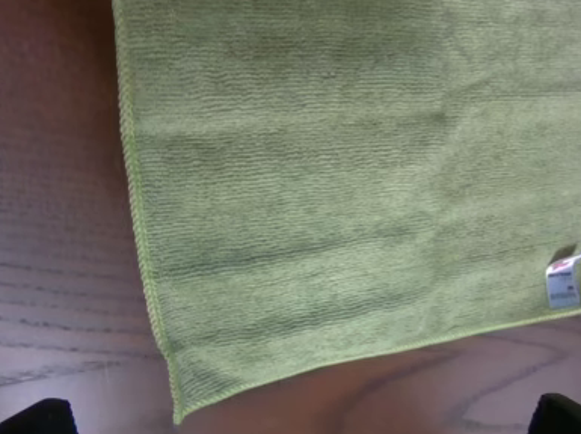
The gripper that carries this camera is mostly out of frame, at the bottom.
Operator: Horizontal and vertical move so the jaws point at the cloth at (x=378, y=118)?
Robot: right 4.1 cm, up 2.4 cm
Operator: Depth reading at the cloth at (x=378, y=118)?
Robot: ~23.7 cm
